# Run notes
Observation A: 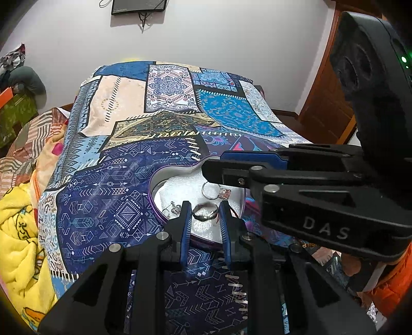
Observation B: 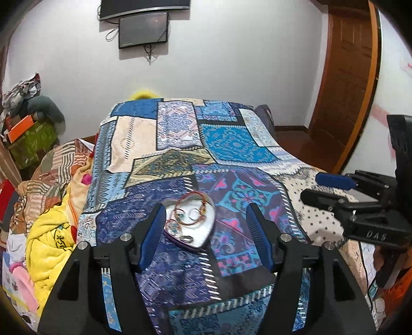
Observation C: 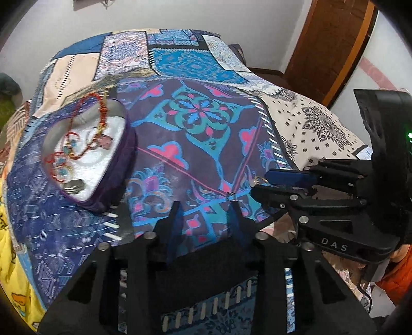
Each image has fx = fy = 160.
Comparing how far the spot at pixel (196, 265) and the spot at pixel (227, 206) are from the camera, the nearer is the spot at pixel (196, 265).
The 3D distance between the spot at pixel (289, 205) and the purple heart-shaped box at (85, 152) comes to 6.7 in.
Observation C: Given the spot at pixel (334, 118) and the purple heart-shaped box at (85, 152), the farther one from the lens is the spot at pixel (334, 118).
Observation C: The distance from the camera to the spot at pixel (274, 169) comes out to 6.4 in.
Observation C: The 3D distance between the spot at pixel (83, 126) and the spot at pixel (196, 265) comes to 6.4 in.
